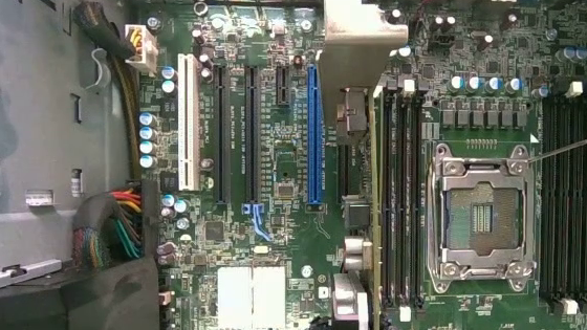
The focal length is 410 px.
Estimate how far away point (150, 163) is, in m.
0.264
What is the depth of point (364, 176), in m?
0.278
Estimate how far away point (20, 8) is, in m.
0.171
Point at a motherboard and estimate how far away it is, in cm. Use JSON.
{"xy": [493, 232], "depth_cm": 28.6}
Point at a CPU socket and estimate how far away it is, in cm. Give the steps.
Pixel: (478, 196)
Endpoints: (479, 158), (481, 279)
Size in the image = √((481 − 479)² + (279 − 158)²) = 121 px
True size ≈ 8.4 cm
Distance = focal length × true size / size in the image = 410 × 8.4 / 121 = 28.5 cm
